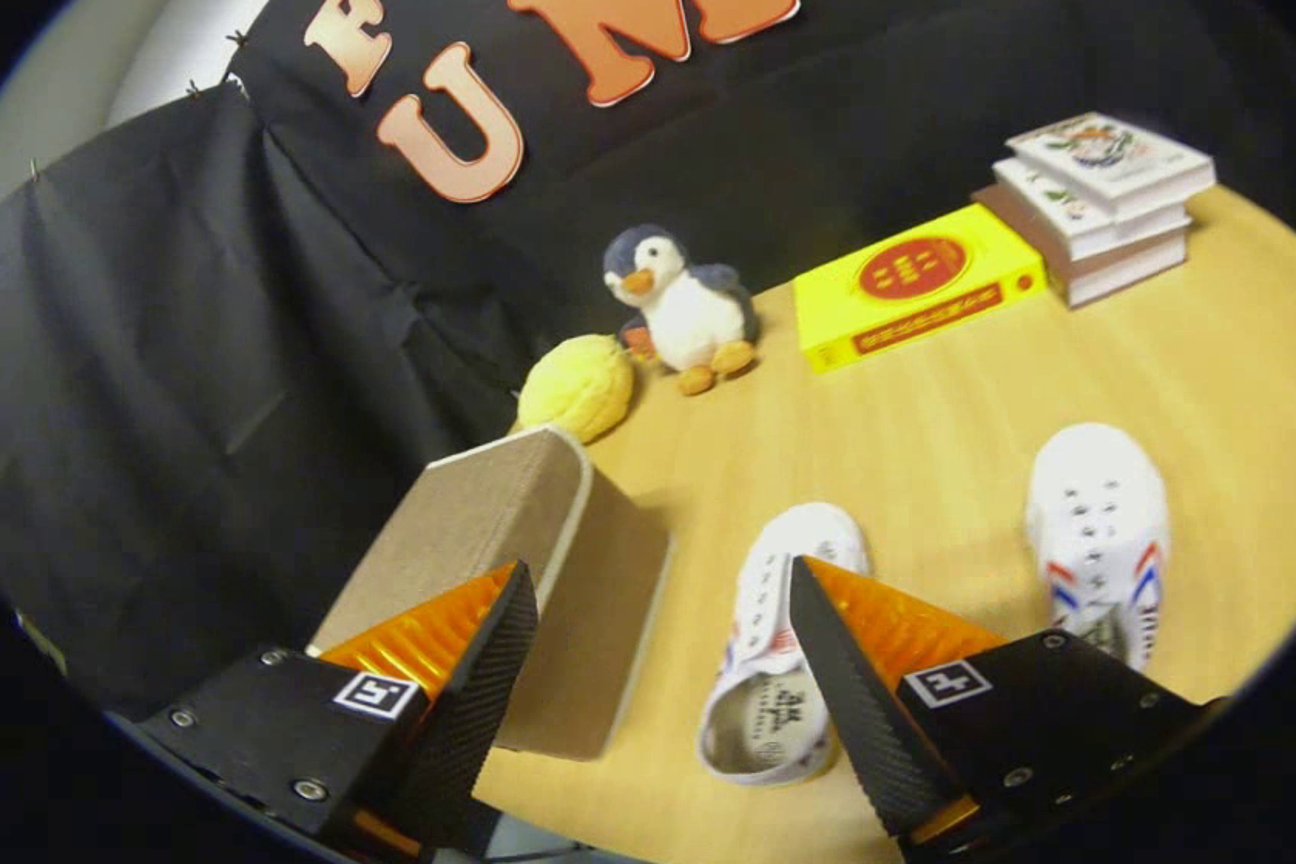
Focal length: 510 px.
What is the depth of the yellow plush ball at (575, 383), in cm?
65.9
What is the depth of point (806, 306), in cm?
56.9
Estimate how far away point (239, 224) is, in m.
0.846
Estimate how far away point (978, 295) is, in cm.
42.0
